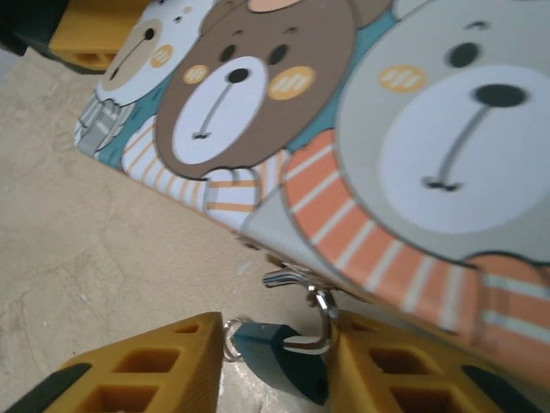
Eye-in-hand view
point (x=144, y=366) depth value:
7.4 cm.
distance between point (x=109, y=366) and the tiny teal padlock at (x=279, y=361):
4.2 cm.
measured depth of point (x=123, y=119):
8.7 cm.
closer to camera (the tiny teal padlock at (x=279, y=361) vs point (x=514, y=163)):
Point (x=514, y=163).
viewer distance to point (x=109, y=366):
6.4 cm.
